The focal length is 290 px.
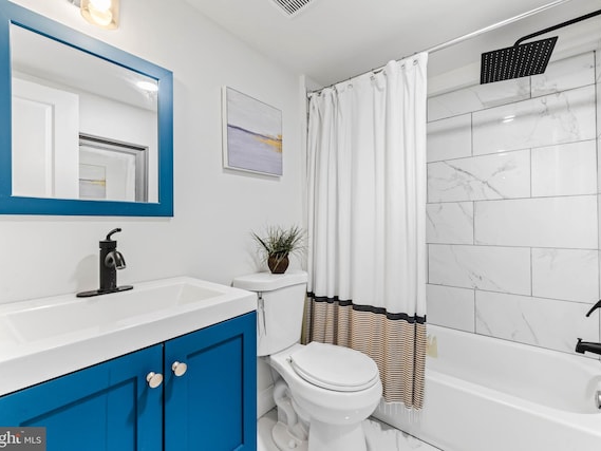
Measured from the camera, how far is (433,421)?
1505 millimetres

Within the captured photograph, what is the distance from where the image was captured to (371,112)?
69.3 inches

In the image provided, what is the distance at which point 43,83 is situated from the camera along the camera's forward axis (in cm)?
106

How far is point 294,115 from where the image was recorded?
80.8 inches

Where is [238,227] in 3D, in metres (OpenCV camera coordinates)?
(-0.36, 0.01, 1.67)

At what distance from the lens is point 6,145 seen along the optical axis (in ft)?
3.18

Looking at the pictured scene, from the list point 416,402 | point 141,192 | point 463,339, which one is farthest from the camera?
point 463,339

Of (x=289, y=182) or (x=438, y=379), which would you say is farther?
(x=289, y=182)

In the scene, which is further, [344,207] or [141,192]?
[344,207]

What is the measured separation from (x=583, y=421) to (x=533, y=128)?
160cm

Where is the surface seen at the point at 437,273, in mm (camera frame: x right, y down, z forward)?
(1061, 366, 2174)

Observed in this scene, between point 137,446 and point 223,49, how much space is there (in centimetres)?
178

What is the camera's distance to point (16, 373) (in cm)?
61

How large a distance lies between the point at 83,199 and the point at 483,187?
2.28 meters

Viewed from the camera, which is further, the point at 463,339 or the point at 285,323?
the point at 463,339

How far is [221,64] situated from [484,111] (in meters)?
1.76

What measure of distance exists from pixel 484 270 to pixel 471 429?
1.01 metres

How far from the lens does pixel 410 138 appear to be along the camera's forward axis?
1576mm

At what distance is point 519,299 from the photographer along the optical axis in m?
1.83

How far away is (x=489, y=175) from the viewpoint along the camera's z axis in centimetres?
194

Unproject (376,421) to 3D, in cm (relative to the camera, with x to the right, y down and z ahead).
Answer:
(46, 119, 173)

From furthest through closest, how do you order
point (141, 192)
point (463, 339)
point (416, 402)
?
point (463, 339)
point (416, 402)
point (141, 192)

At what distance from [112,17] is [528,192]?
2395 mm
